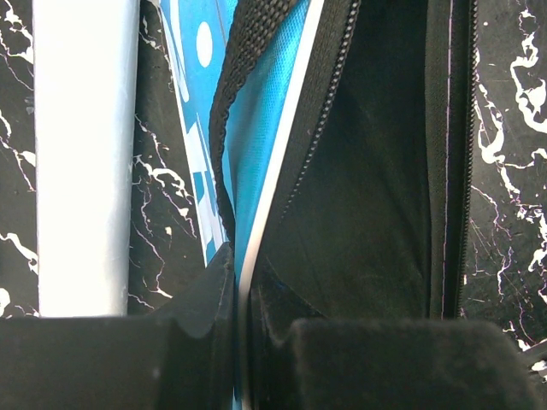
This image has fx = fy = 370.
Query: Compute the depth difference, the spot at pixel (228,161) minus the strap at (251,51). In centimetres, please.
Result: 2.3 cm
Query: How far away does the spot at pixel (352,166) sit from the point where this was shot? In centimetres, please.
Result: 29.6 cm
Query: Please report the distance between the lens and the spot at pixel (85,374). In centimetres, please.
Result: 2.9 cm
